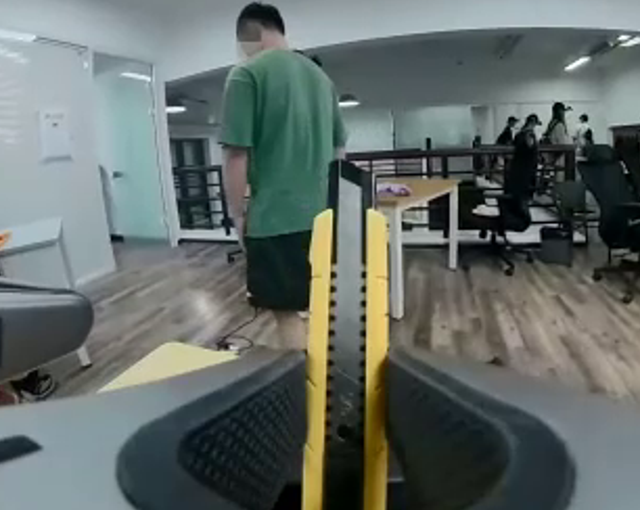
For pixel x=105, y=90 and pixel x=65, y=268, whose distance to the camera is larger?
pixel x=105, y=90
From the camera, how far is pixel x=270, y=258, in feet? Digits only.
3.4
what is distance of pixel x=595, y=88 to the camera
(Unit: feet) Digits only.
11.8
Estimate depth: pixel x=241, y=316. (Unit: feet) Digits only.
7.2
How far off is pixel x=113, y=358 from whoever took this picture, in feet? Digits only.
5.7
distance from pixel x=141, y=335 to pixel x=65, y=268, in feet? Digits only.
3.0
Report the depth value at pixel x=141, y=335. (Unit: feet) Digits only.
6.5
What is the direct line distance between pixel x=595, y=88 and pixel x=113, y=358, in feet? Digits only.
22.4
